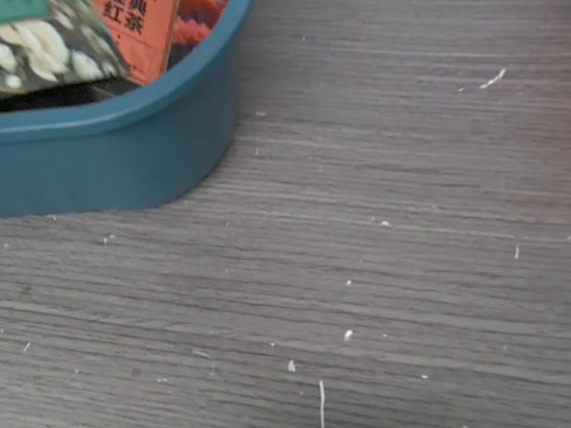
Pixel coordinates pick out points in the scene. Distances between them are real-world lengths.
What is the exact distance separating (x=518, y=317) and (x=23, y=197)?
0.168m

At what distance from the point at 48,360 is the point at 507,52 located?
202mm

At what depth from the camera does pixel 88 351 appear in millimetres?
166

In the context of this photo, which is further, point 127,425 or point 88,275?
point 88,275

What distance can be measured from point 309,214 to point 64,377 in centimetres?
10.2

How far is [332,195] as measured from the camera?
0.635ft

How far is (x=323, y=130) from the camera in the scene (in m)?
0.207

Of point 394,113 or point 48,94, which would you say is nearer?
point 48,94

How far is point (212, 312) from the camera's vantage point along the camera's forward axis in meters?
0.173

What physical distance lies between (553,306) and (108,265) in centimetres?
15.0

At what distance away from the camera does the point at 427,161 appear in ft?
0.655

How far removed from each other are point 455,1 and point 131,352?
0.182 metres

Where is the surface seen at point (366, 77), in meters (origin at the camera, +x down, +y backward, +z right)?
(-0.047, -0.218, 0.029)

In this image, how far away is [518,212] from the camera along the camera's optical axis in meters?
0.189

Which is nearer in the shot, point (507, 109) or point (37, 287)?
point (37, 287)

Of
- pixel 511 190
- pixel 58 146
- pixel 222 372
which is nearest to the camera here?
pixel 58 146

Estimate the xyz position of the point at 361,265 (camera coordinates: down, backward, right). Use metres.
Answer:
(0.018, -0.181, 0.025)

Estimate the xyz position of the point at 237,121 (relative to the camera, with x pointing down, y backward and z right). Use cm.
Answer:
(-3.2, -21.0, -2.1)

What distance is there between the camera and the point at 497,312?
173mm

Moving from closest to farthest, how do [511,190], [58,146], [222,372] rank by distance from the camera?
[58,146], [222,372], [511,190]

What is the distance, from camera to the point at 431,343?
168 mm

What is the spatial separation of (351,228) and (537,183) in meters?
0.065

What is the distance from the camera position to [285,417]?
15.7cm
